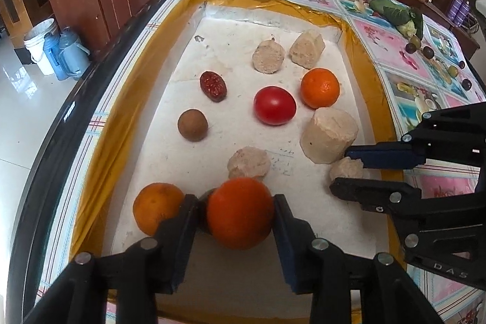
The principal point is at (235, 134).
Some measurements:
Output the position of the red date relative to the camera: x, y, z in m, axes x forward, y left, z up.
(0.178, 0.017, 0.044)

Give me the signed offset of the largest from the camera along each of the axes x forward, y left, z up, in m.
(0.142, -0.064, 0.005)

